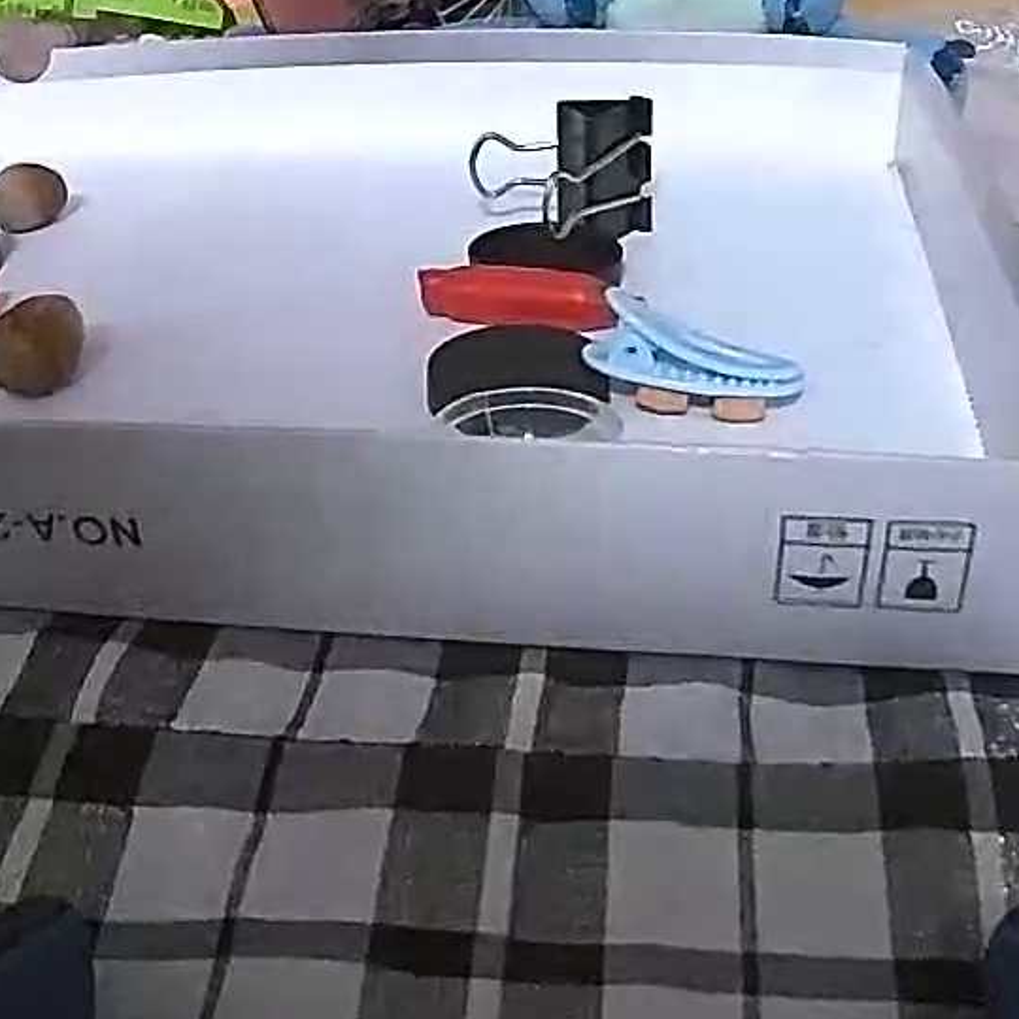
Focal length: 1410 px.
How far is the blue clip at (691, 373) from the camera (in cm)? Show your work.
Physical size ≈ 3.4 cm
Edge pixels: (598, 335), (769, 405)
Size in the image = √((769 − 598)² + (405 − 335)²) = 185 px
Distance = focal length × physical size / size in the image = 1410 × 3.4 / 185 = 25.9 cm
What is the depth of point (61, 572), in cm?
20.2
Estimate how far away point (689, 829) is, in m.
0.172
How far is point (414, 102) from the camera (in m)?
0.367
